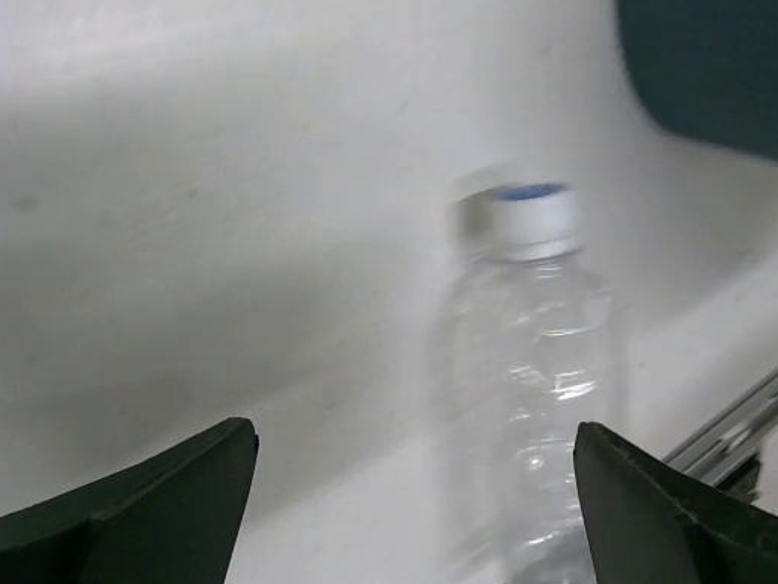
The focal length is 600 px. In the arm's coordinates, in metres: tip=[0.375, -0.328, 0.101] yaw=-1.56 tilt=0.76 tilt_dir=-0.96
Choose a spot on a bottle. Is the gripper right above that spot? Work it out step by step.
Bottle: pixel (551, 339)
Spot straight below the gripper: (275, 328)
Gap right in the picture ≈ 0.141 m
Gap up in the picture ≈ -0.044 m
Picture right, in the arm's axes = (cos(yaw), sin(yaw)) = (cos(-1.56), sin(-1.56)) = (0.011, -1.000)
Picture up, in the arm's axes = (-sin(yaw), cos(yaw)) = (1.000, 0.011)
Move = gap right × picture right + gap up × picture up = 0.141 × (0.011, -1.000) + (-0.044) × (1.000, 0.011) = (-0.042, -0.141) m
New position = tip + move = (0.375, -0.328) + (-0.042, -0.141) = (0.333, -0.469) m
Length of the move = √((-0.042)² + (-0.141)²) = 0.147 m
Lined up (within 0.02 m)? 0.147 ≥ 0.02, so no
